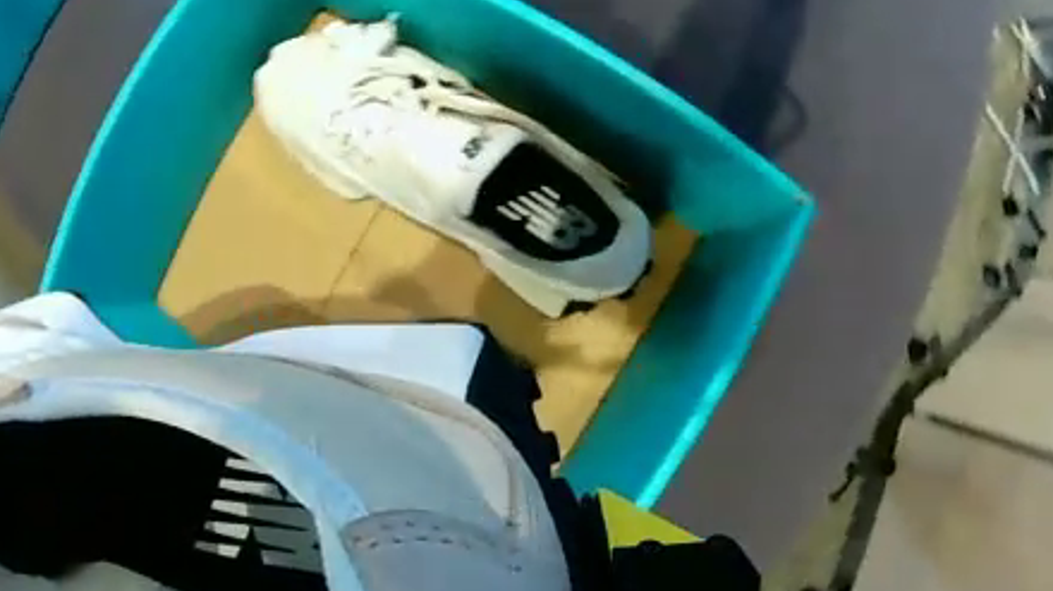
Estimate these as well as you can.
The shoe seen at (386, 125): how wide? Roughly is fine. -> 3 inches wide.
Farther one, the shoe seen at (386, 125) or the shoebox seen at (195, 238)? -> Probably the shoebox.
